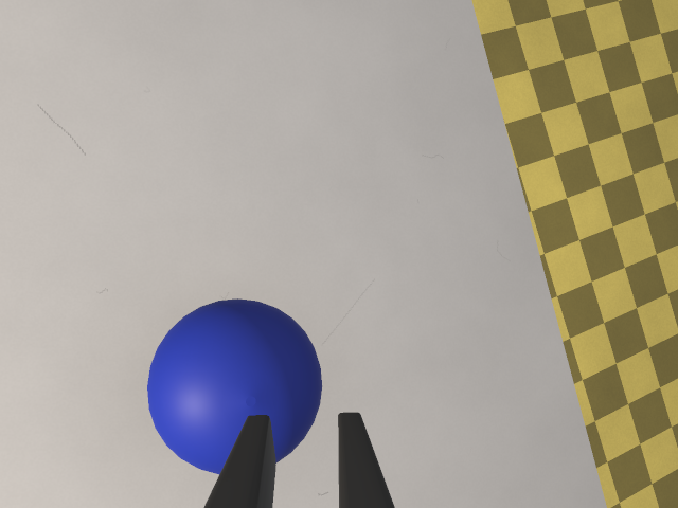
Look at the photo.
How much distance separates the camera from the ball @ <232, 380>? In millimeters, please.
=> 153 millimeters
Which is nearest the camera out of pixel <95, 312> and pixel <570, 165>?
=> Pixel <95, 312>
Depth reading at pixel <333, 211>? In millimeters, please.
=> 216 millimeters
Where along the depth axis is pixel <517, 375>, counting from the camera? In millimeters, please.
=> 237 millimeters
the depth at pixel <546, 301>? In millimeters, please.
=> 243 millimeters
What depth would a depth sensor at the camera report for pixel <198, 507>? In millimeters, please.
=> 198 millimeters
